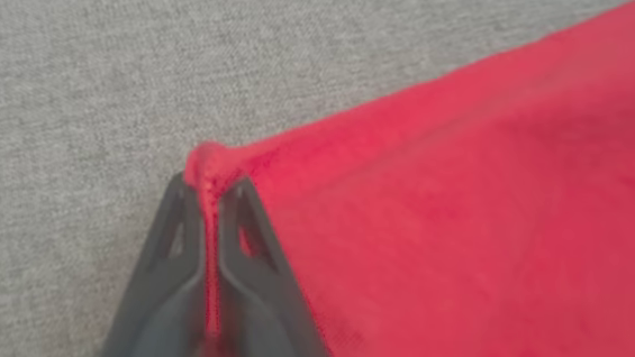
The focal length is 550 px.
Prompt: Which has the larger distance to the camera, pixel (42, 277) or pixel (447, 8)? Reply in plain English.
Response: Pixel (447, 8) lies farther out.

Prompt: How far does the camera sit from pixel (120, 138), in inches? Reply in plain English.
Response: Roughly 4.5 inches.

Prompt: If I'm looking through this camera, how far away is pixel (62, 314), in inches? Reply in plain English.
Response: 3.9 inches from the camera.

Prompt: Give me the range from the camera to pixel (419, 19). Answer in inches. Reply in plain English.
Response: 5.7 inches, roughly.

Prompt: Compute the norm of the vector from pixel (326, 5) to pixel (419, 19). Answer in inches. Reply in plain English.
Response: roughly 1.0 inches

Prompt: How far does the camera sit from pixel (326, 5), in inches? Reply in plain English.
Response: It's 5.5 inches away.

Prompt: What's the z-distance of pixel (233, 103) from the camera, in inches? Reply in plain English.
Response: Around 4.9 inches.

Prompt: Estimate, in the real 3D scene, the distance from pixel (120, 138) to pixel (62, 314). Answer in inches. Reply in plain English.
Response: approx 1.5 inches

